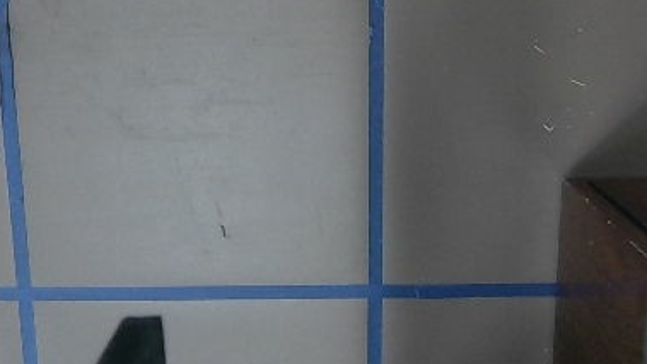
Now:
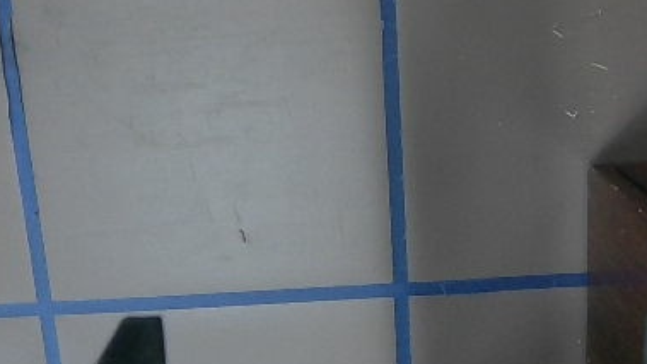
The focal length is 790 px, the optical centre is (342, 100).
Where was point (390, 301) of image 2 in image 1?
[363, 302]
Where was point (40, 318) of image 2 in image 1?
[18, 303]
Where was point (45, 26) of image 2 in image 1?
[41, 16]
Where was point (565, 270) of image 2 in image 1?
[535, 280]
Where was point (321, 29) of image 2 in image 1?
[311, 33]
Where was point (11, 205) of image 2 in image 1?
out of view
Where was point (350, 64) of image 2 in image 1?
[337, 68]
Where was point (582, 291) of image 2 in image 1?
[551, 300]
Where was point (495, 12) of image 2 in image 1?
[479, 25]
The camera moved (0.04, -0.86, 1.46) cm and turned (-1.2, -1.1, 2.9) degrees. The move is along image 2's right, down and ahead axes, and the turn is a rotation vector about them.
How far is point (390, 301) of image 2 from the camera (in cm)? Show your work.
Match in image 1: (363, 302)
Lens distortion: small
Corrected for the turn = (363, 302) rotated by (1.2, 1.1, -2.9) degrees = (388, 283)
Disparity in y = 283 - 301 = -18 px
Pixels from centre = 283 - 100 = 183 px
Depth = (focal length * move down - pixels from centre * move ahead) / disparity = (790 * (-0.86) - 183 * 1.46) / (-18) = (-679.4 - 267.18) / (-18) = -946.58 / (-18) = 52.6 cm
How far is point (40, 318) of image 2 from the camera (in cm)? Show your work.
Match in image 1: (18, 303)
Lens distortion: small
Corrected for the turn = (18, 303) rotated by (1.2, 1.1, -2.9) degrees = (47, 300)
Disparity in y = 300 - 318 = -18 px
Pixels from centre = 300 - 100 = 200 px
Depth = (focal length * move down - pixels from centre * move ahead) / disparity = (790 * (-0.86) - 200 * 1.46) / (-18) = (-679.4 - 292) / (-18) = -971.4 / (-18) = 54.0 cm
